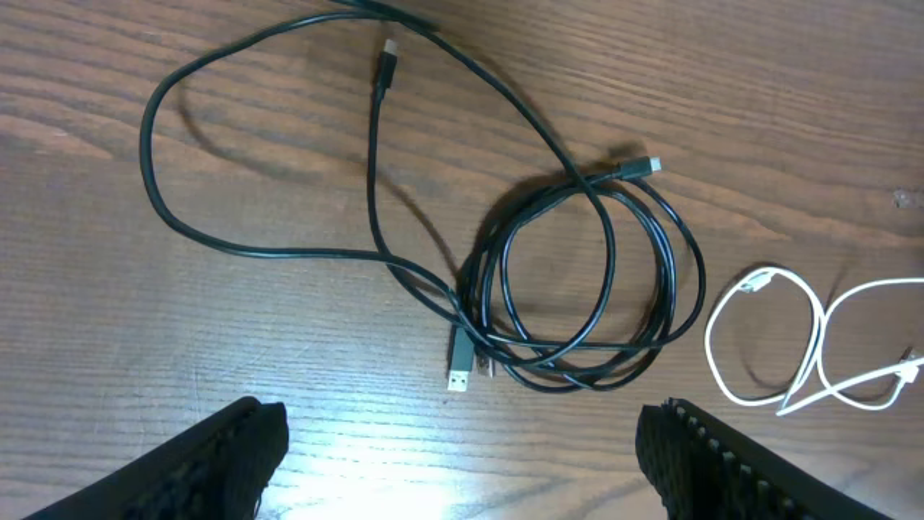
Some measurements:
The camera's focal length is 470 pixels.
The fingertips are 0.194m off the work surface.
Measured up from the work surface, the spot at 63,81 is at 0.000m.
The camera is 0.284m above the work surface.
